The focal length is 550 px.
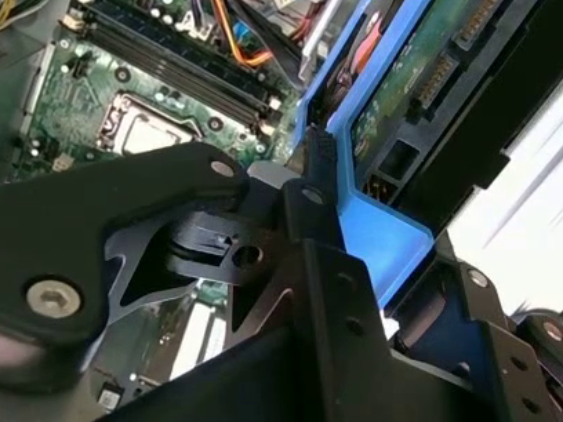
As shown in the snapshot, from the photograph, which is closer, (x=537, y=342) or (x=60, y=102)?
(x=537, y=342)

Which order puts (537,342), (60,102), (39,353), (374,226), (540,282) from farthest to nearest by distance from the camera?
(540,282)
(60,102)
(374,226)
(537,342)
(39,353)

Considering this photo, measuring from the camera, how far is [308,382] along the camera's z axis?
2.81 inches

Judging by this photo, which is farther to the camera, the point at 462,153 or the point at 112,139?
the point at 112,139

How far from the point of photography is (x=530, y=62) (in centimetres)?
12.0

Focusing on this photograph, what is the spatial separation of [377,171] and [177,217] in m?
0.060

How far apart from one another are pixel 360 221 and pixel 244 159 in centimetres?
31.4

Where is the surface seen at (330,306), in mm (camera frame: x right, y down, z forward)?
(7, 14, 82)

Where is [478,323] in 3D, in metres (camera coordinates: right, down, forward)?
(0.037, 0.021, 0.100)

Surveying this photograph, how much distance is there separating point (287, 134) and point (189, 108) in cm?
7.6

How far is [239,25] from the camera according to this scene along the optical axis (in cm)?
34.6

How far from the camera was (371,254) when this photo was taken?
13.0cm

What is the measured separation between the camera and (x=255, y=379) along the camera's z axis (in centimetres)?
7.2

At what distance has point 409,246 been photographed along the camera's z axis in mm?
128

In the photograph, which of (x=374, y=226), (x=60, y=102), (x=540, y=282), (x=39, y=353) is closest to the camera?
(x=39, y=353)

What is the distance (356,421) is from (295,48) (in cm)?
29.6

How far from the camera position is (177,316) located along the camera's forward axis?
0.485 meters

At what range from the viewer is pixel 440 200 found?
0.137 metres

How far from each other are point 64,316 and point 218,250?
43 millimetres

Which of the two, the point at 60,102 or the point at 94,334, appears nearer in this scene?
the point at 94,334

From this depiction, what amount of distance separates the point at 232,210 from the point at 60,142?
0.379 meters

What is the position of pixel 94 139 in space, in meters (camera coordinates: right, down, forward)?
(-0.145, -0.055, 0.440)

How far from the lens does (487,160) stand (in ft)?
0.430
